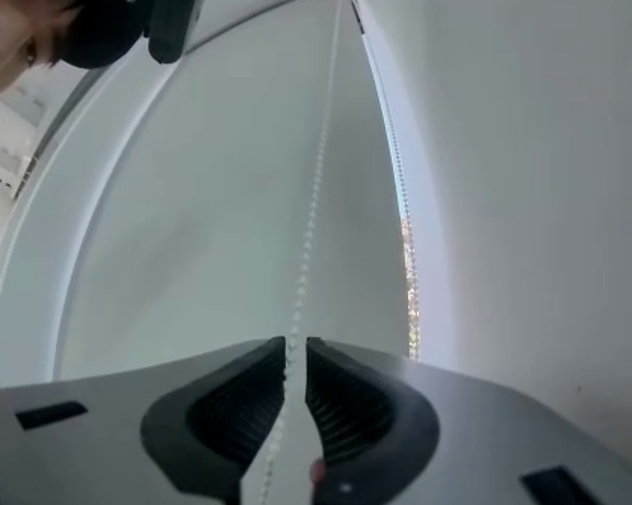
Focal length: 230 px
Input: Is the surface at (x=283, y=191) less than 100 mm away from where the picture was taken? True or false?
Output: false
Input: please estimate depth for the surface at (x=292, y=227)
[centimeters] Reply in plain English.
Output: From where the picture was taken, the surface at (x=292, y=227) is about 25.0 cm away.
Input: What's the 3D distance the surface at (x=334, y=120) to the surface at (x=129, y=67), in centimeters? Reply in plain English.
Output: The distance of the surface at (x=334, y=120) from the surface at (x=129, y=67) is about 95.7 cm.
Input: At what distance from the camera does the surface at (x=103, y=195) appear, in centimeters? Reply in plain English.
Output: In camera coordinates, the surface at (x=103, y=195) has a depth of 50.2 cm.
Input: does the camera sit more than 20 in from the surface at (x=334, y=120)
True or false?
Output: false
